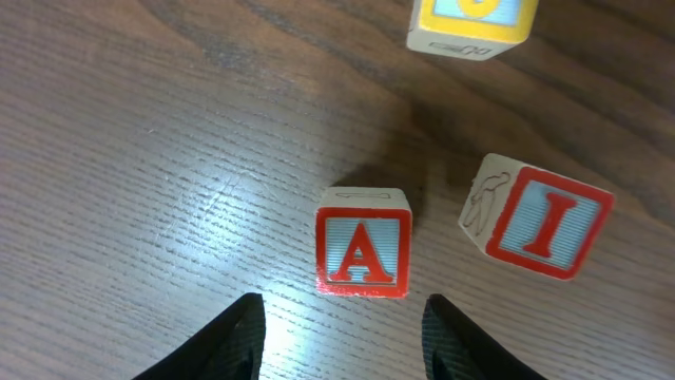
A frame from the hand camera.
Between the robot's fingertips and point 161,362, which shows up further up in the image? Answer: The robot's fingertips.
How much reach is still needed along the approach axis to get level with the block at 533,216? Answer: 0.6 inches.
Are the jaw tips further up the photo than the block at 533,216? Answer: Nope.
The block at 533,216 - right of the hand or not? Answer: Yep.
